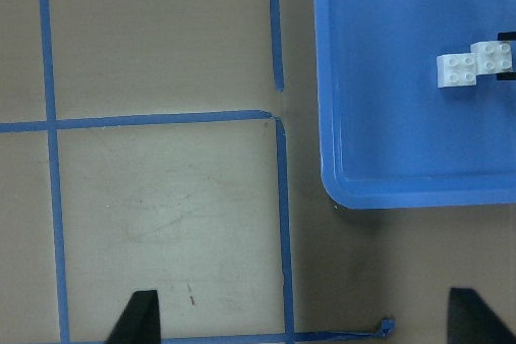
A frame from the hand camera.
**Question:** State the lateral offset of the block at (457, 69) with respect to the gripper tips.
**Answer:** 174 mm right

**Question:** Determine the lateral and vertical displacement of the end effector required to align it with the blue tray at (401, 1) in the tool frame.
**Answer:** 124 mm right, 150 mm up

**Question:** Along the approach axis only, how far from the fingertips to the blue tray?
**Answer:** 344 mm

